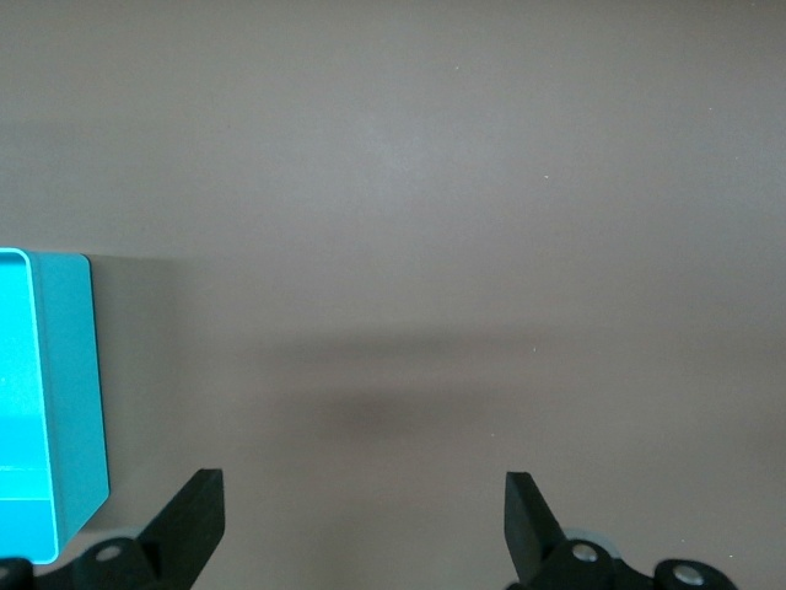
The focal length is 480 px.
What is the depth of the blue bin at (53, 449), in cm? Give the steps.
True size ≈ 31.8 cm
Opposite edges: (54, 253), (54, 559)
Size in pixels = 559 - 253 = 306 px
Distance from the camera = focal length × true size / size in pixels = 480 × 31.8 / 306 = 49.9 cm
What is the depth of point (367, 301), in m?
0.55
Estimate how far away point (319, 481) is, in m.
0.58
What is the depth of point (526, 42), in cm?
50.8
